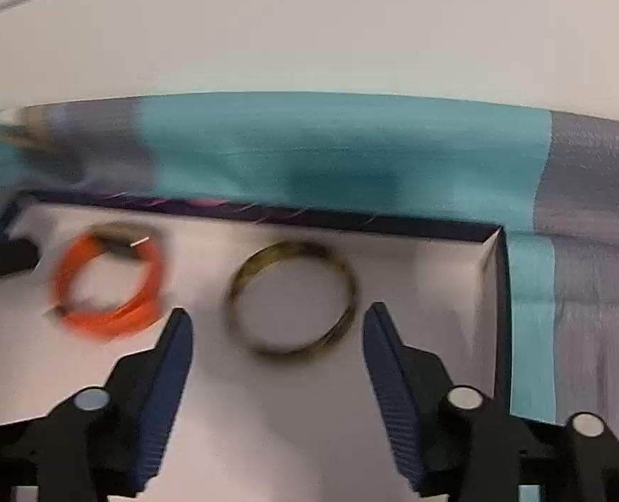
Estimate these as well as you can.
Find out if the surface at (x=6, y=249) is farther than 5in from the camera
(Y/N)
Y
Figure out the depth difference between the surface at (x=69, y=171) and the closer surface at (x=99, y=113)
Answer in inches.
approx. 1.8in
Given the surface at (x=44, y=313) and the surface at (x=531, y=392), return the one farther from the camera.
the surface at (x=44, y=313)
